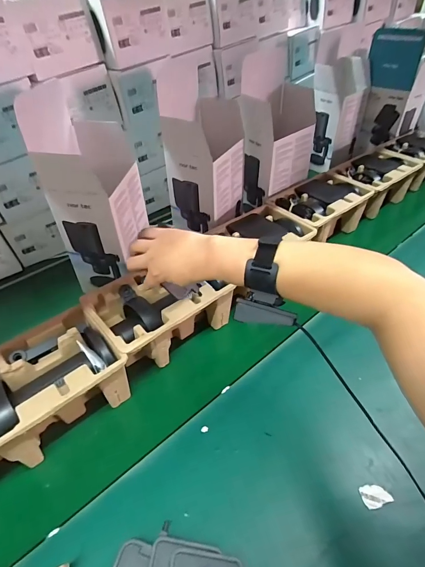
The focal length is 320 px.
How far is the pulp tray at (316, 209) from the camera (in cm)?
78.6
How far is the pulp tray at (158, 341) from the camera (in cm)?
55.8
